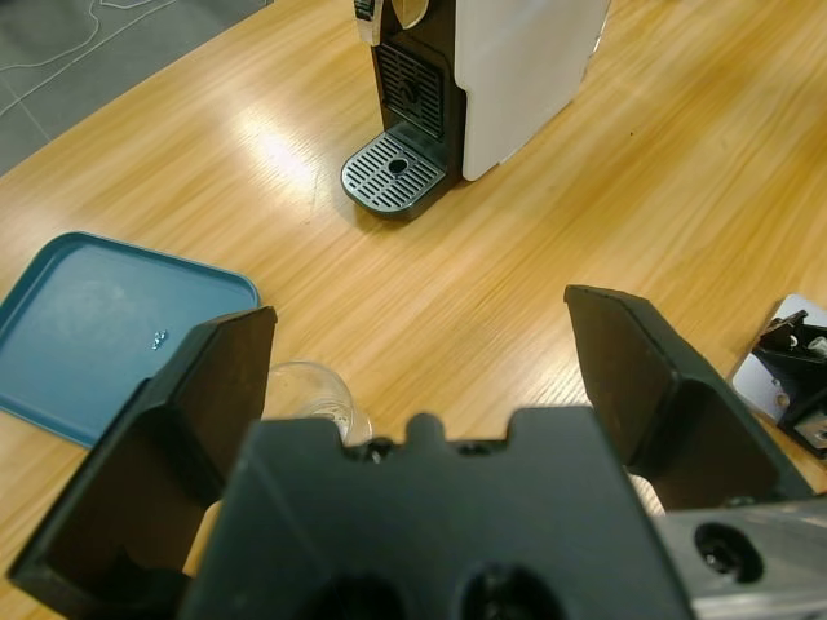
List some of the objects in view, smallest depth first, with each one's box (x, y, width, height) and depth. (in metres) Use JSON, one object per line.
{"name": "black metal device", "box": [10, 287, 817, 333], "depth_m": 0.084}
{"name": "coffee machine", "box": [341, 0, 268, 220], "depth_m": 0.274}
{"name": "black metal device", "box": [752, 310, 75, 149], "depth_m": 0.274}
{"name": "blue tray", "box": [0, 232, 260, 215], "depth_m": 0.341}
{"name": "black metal device", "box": [341, 0, 125, 220], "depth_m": 0.361}

